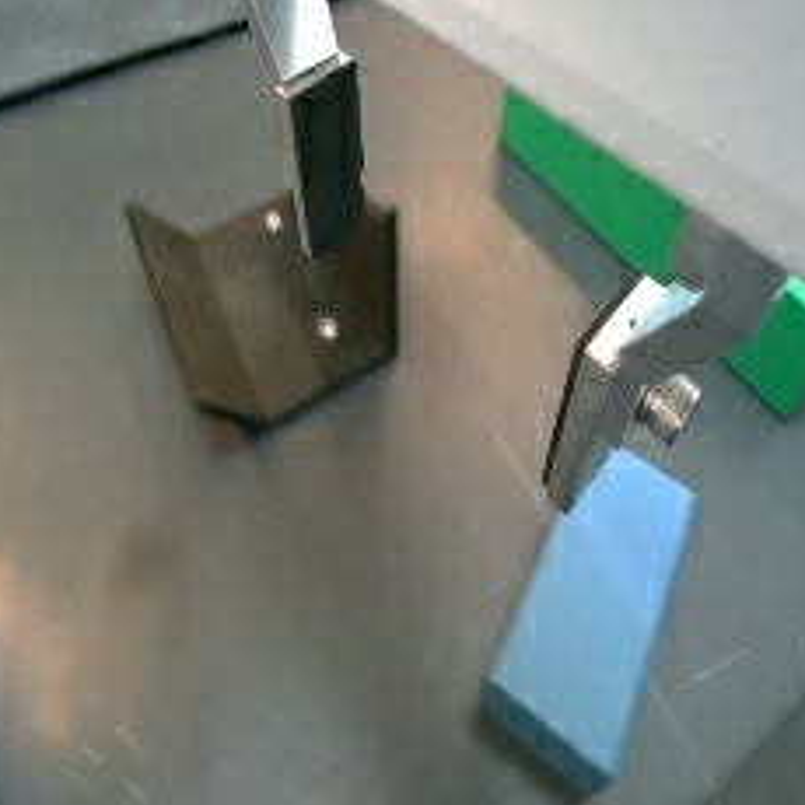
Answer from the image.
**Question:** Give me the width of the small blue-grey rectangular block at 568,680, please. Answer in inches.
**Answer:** 1.9 in

